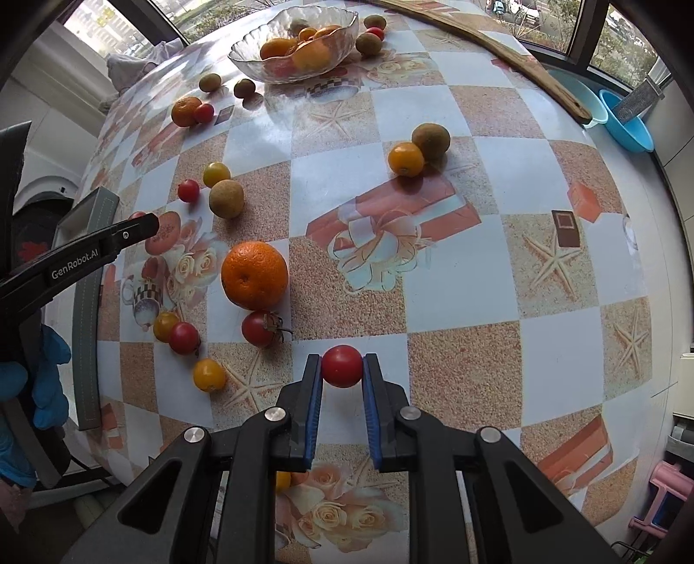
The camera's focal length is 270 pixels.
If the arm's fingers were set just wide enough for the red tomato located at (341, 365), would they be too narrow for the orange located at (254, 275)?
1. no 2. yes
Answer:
2. yes
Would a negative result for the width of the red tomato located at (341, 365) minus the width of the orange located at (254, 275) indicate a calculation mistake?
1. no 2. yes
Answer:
1. no
